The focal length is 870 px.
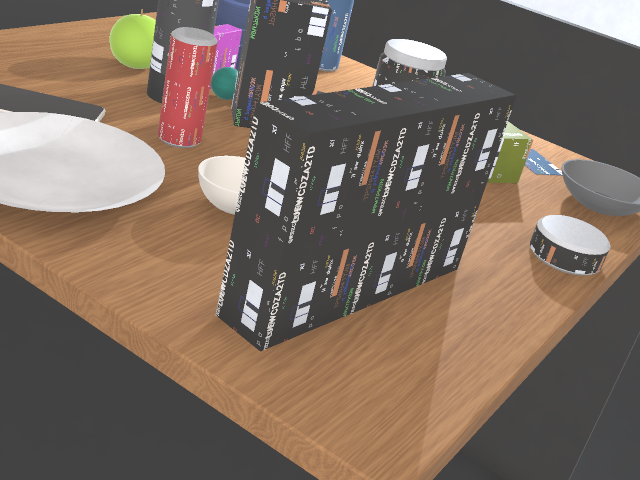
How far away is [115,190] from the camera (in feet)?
2.945

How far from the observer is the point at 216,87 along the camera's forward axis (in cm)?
118.4

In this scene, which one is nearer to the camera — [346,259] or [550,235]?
[346,259]

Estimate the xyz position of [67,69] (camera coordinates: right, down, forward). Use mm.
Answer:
(-344, -232, 1180)

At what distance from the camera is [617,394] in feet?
7.071

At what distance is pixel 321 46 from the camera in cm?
109.5

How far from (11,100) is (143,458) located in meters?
0.827

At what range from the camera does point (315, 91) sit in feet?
3.623

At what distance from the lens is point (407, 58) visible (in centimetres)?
109.8

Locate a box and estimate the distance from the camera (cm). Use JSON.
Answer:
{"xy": [356, 199], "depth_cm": 71.2}

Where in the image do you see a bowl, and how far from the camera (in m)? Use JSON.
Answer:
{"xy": [604, 185], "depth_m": 1.203}

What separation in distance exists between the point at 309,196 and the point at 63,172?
0.362 m

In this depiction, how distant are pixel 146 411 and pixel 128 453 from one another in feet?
0.408

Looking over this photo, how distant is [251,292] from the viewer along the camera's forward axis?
71.0 centimetres

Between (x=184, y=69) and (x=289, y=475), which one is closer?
(x=184, y=69)

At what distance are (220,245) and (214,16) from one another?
15.48 inches

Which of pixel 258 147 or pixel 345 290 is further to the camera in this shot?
pixel 345 290

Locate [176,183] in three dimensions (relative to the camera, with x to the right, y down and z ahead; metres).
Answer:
(-0.158, -0.062, 0.953)

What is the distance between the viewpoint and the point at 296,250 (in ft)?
2.247
